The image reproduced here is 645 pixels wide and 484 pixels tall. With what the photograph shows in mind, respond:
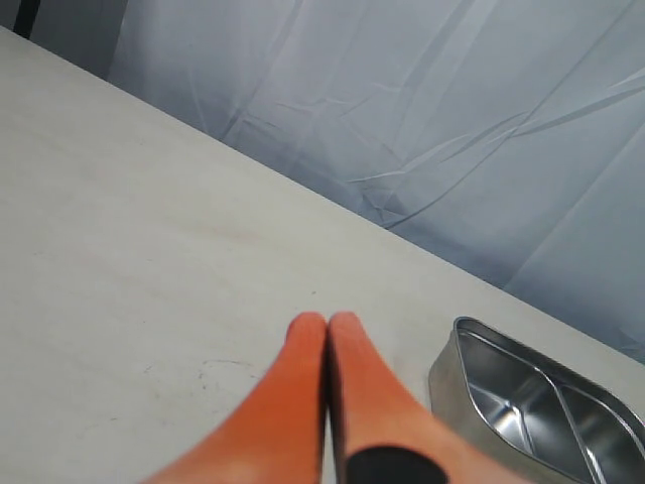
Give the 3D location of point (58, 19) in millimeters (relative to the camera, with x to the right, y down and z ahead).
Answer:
(-354, -270, 678)

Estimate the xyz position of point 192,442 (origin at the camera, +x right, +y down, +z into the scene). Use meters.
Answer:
(-0.077, 0.134, 0.301)

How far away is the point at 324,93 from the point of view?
27.28 inches

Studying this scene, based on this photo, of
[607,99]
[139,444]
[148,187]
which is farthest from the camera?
[607,99]

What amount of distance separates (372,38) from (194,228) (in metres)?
0.359

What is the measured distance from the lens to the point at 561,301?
808 mm

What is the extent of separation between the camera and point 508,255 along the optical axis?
30.67 inches

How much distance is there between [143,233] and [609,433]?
0.483m

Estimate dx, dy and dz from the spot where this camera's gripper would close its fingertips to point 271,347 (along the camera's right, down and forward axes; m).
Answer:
(-0.041, 0.071, 0.280)

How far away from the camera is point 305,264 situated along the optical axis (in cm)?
52.6

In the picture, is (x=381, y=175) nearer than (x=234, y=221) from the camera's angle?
No

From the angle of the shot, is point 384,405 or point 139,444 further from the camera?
point 139,444

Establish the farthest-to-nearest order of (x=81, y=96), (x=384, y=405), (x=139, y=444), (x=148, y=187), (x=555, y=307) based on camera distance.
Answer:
(x=555, y=307) > (x=81, y=96) > (x=148, y=187) > (x=139, y=444) > (x=384, y=405)

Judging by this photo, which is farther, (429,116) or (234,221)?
(429,116)

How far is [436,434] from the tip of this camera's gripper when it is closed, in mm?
52

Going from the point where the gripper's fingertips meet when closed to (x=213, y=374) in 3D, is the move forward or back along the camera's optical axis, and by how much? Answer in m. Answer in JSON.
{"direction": "forward", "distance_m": 0.229}

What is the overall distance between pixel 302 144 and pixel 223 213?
23.8 centimetres

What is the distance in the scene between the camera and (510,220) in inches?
29.63

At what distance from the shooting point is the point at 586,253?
766 millimetres

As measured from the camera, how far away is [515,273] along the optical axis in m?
0.792

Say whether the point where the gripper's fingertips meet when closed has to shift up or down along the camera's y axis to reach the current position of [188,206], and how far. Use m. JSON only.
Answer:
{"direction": "up", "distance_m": 0.045}

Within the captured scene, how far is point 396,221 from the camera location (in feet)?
2.526

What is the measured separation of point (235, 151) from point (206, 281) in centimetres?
28.7

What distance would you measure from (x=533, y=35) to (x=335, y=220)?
13.59 inches

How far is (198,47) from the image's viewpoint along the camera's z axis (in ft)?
2.235

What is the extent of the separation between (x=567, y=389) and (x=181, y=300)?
0.383 meters

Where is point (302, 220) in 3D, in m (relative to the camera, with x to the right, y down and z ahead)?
(-0.022, 0.001, 0.607)
